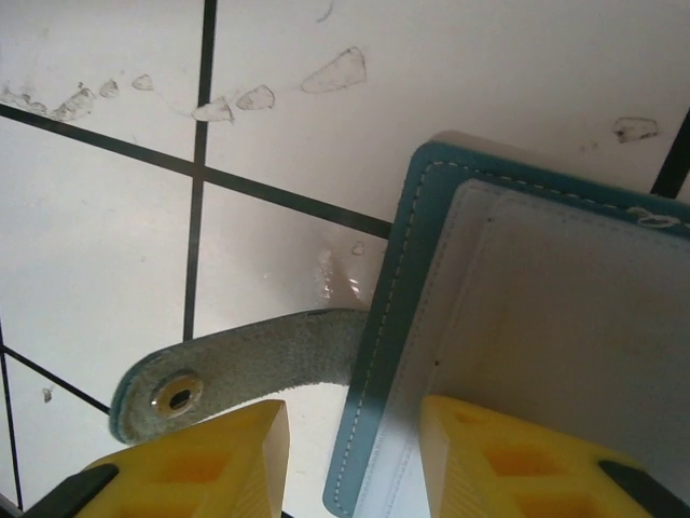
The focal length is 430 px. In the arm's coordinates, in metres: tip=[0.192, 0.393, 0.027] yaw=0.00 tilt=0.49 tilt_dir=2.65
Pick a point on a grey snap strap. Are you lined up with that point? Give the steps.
Grey snap strap: pixel (217, 379)
Spot straight below the gripper: (371, 397)
Offset right in the image: about -0.023 m
Offset up in the image: about 0.013 m
Image right, in the arm's axes = (cos(yaw), sin(yaw)) = (cos(0.00), sin(0.00)) = (1.000, 0.000)
Image up, in the arm's axes = (-sin(yaw), cos(yaw)) = (0.000, 1.000)
Move = offset right * image right + offset up * image up = -0.023 * (1.000, 0.000) + 0.013 * (0.000, 1.000) = (-0.023, 0.013) m
Target = tip + move = (0.192, 0.393) + (-0.023, 0.013) = (0.169, 0.406) m
Distance to move = sqrt((-0.023)^2 + 0.013^2) = 0.026 m
Lined up (within 0.02 m)? 0.026 >= 0.02, so no
